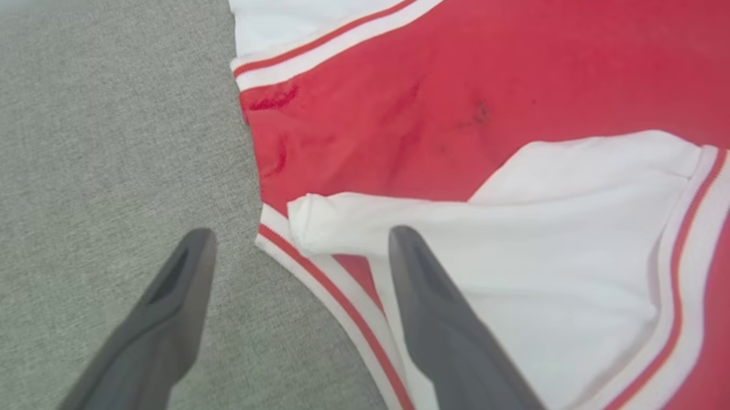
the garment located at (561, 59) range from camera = 216mm
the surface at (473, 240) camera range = 173mm
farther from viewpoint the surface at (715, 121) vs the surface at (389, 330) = the surface at (715, 121)
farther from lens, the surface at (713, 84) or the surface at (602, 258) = the surface at (713, 84)
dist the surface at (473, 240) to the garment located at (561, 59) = 104mm
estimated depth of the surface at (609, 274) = 167mm
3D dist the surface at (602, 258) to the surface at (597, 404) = 51mm
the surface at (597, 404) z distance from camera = 150mm
